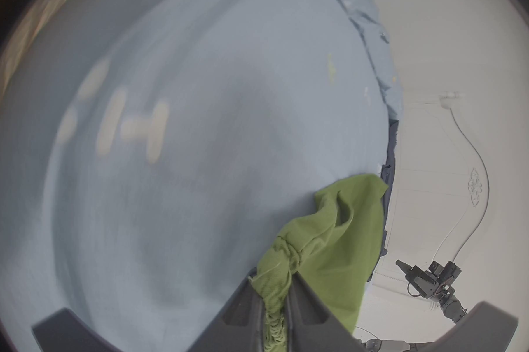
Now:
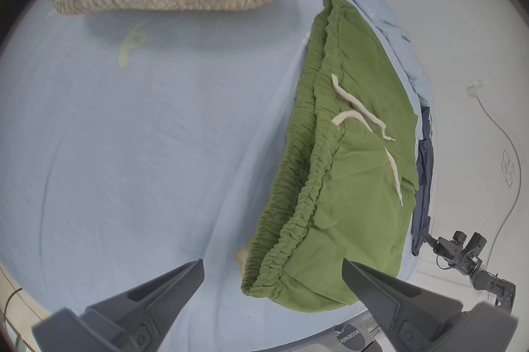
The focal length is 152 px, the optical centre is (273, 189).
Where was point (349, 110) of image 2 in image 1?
moved
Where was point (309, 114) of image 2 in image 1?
moved
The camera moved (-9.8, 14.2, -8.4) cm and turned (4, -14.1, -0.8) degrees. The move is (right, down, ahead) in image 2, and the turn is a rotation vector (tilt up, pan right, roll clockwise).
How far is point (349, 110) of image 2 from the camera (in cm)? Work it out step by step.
In image 1: it moved, so can't triangulate
Depth by eye ≈ 13.8 cm
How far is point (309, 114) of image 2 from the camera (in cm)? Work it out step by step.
In image 1: it moved, so can't triangulate
Depth by eye ≈ 12.8 cm
